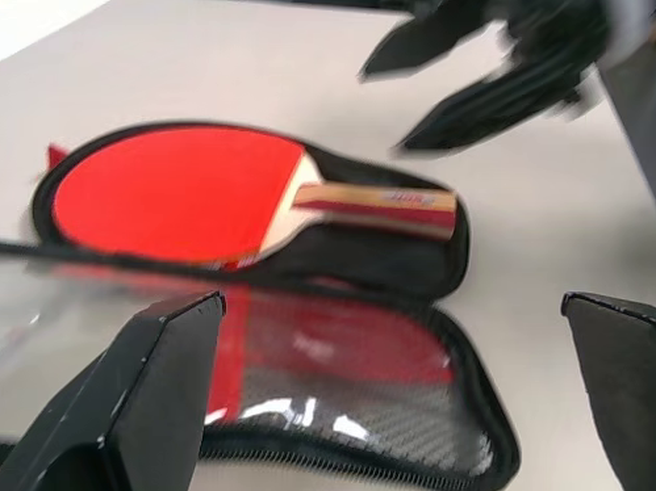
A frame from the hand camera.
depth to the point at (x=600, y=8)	21 cm.
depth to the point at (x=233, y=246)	30 cm.
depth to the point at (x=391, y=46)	28 cm.
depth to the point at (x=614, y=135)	41 cm.
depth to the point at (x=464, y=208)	33 cm.
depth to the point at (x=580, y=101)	22 cm.
